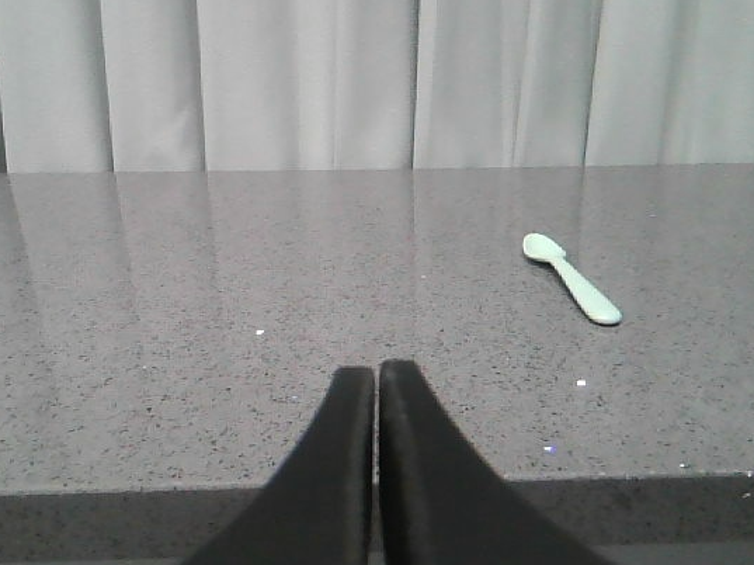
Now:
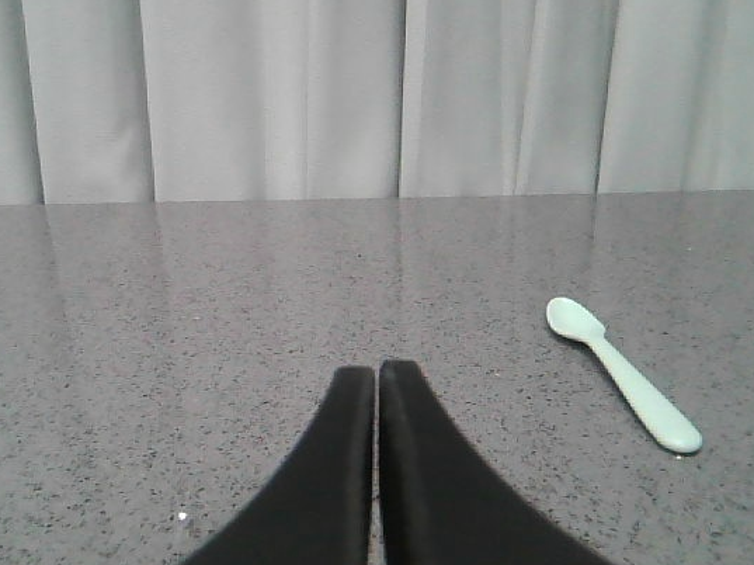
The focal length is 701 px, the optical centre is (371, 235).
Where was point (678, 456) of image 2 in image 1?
[603, 326]
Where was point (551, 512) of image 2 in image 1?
[506, 353]
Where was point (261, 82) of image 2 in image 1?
[296, 70]
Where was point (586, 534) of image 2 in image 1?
[528, 363]
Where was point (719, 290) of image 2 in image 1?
[666, 233]
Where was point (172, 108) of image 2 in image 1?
[221, 92]
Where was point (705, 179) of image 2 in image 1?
[678, 154]
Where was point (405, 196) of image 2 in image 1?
[417, 167]
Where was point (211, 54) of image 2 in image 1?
[254, 46]
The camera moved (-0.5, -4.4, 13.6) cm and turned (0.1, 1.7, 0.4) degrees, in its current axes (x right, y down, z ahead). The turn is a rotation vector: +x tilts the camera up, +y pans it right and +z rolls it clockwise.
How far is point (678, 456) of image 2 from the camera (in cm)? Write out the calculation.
Match in image 1: (603, 326)
Lens distortion: small
With the camera's turn undone = (603, 326) rotated by (-0.1, -1.7, -0.4) degrees = (581, 325)
Shift in y = 325 − 456 = -131 px
Pixels from centre = 325 − 235 = 90 px
Depth = (focal length × move down − pixels from centre × move ahead) ÷ shift = (701 × (-4.4) − 90 × 13.6) ÷ (-131) = (-3084.4 − 1224) ÷ (-131) = -4308.4 ÷ (-131) = 32.9 cm
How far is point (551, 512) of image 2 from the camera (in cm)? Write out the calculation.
Match in image 1: (506, 353)
Lens distortion: small
With the camera's turn undone = (506, 353) rotated by (-0.1, -1.7, -0.4) degrees = (485, 353)
Shift in y = 353 − 512 = -159 px
Pixels from centre = 353 − 235 = 118 px
Depth = (focal length × move down − pixels from centre × move ahead) ÷ shift = (701 × (-4.4) − 118 × 13.6) ÷ (-159) = (-3084.4 − 1604.8) ÷ (-159) = -4689.2 ÷ (-159) = 29.5 cm
